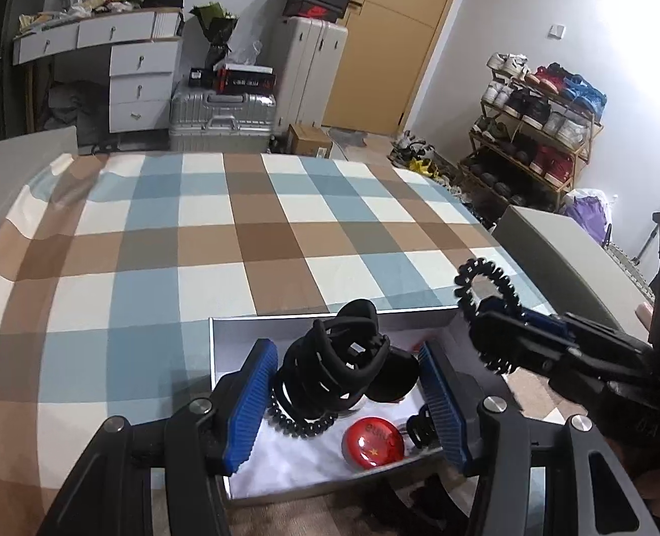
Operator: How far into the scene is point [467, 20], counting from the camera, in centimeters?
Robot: ~159.0 cm
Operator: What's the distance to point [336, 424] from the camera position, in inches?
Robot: ~7.6 in
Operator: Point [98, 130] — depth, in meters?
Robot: ~1.178 m
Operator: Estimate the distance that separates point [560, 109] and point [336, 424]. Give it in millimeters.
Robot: ~1669 mm
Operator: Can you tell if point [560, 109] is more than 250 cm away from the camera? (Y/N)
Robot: N
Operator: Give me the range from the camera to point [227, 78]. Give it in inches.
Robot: ~42.4 in
